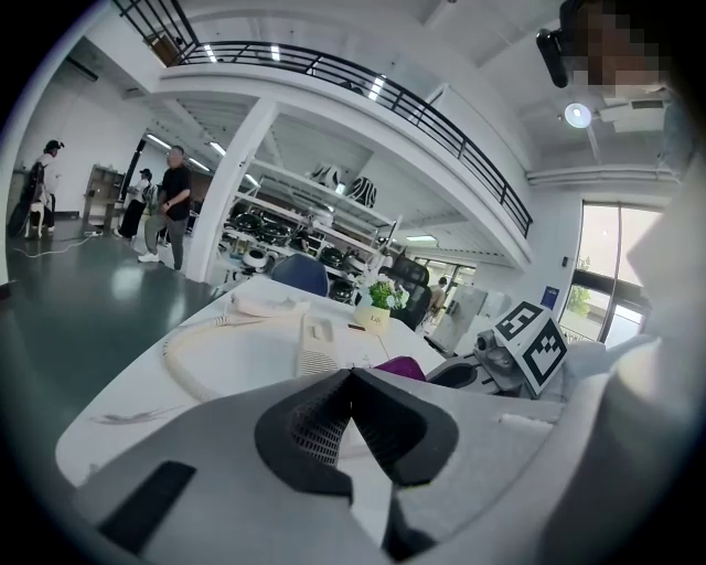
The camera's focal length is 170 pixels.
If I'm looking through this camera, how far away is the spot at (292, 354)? 27.6 centimeters.
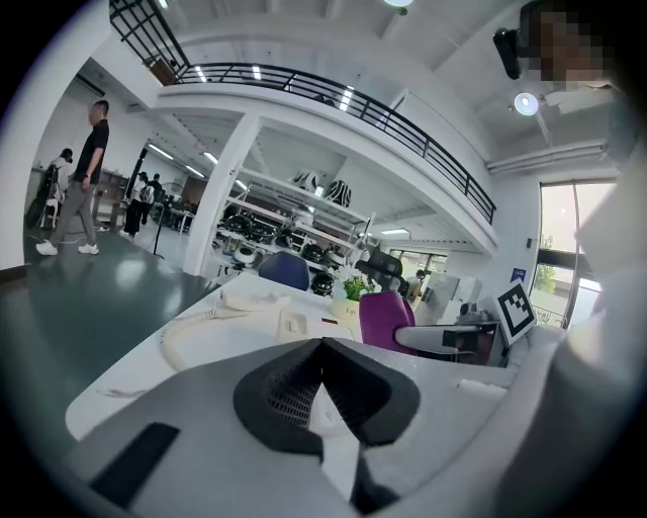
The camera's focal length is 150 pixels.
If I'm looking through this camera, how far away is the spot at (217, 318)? 27.9 centimeters.
